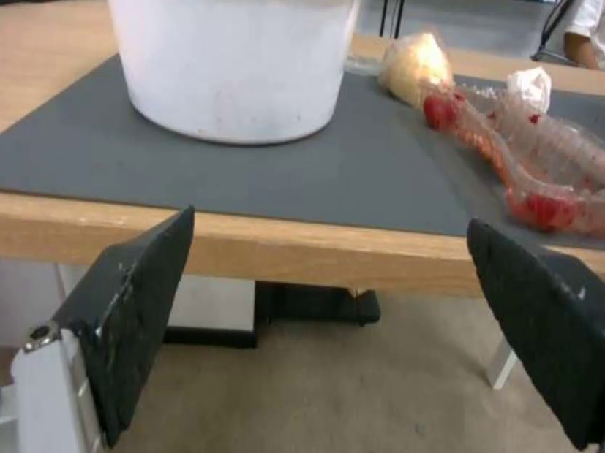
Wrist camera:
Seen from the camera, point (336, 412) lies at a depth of 107.4 centimetres.
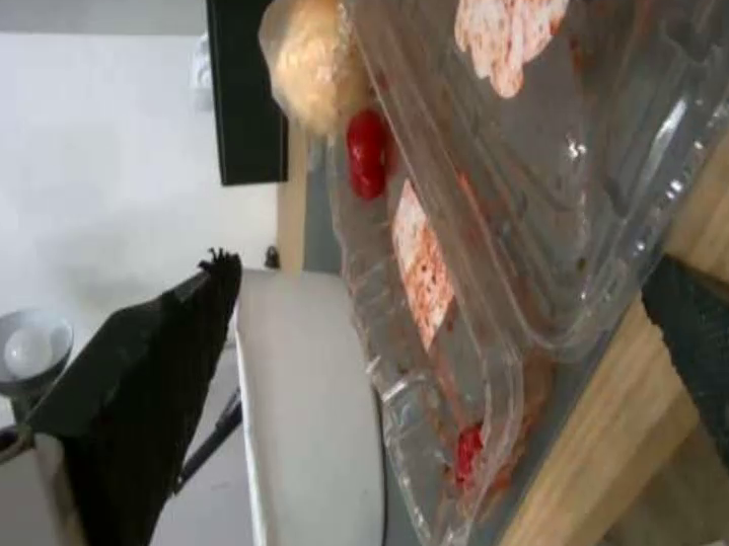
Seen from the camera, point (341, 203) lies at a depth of 30.0 centimetres.
